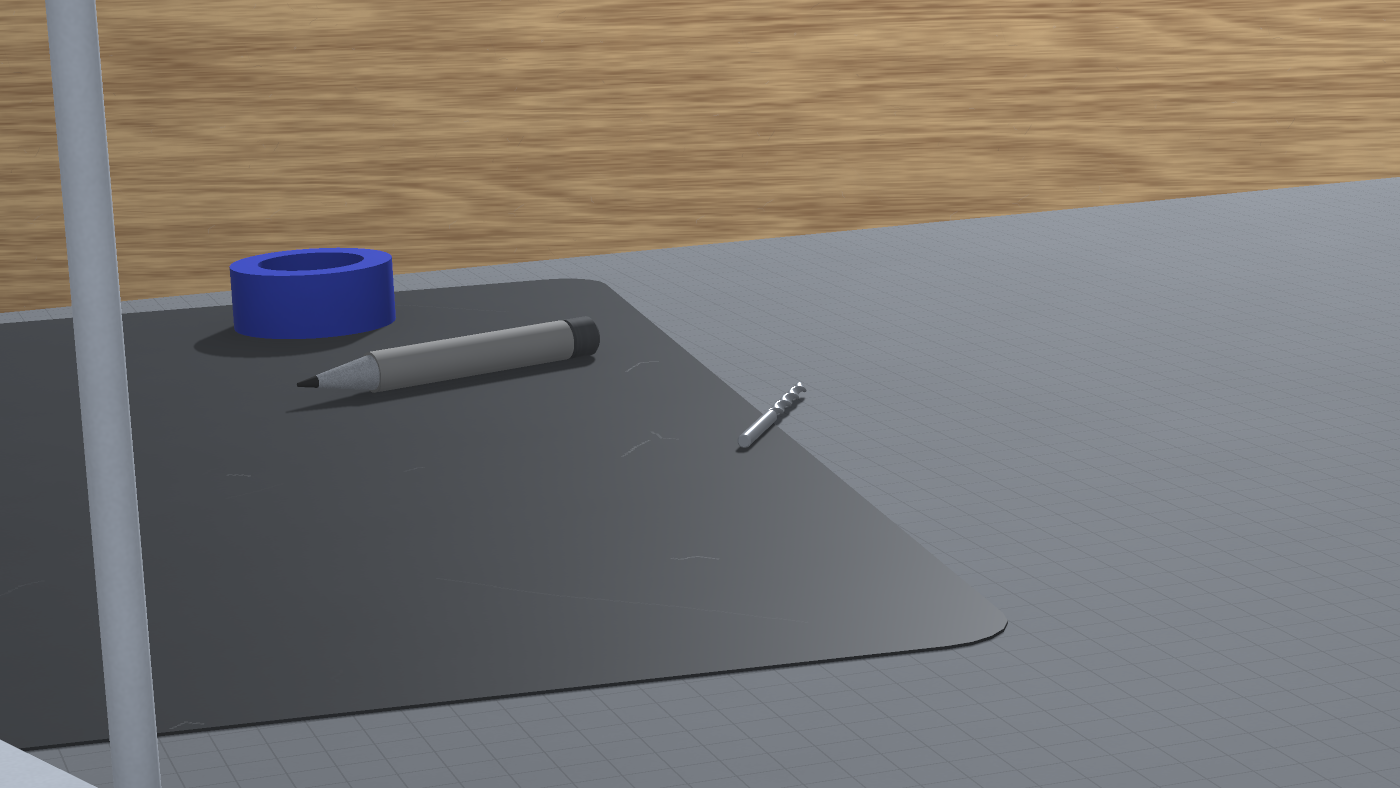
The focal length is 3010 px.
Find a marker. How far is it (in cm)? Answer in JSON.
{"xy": [463, 356], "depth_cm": 81.8}
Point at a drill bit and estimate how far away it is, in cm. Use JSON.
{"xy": [769, 416], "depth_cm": 74.8}
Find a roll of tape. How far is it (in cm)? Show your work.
Location: (312, 293)
Endpoints: (232, 299), (393, 287)
Size in pixels = √((393 − 232)² + (299 − 287)²) = 161 px
Actual size ≈ 4.8 cm
Depth = focal length × actual size ÷ size in pixels = 3010 × 4.8 ÷ 161 = 89.7 cm
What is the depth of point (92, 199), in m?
0.411
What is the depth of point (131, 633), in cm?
42.4
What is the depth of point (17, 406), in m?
0.812
